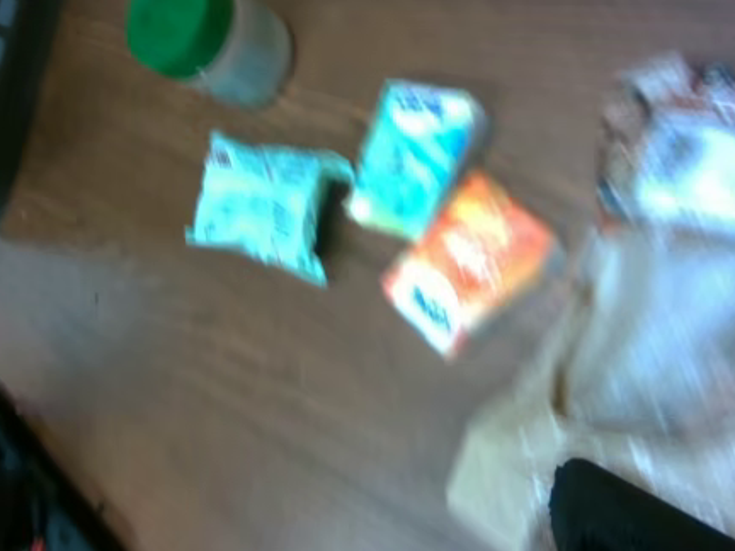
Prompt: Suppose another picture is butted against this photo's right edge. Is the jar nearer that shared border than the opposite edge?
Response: no

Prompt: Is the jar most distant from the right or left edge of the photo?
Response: right

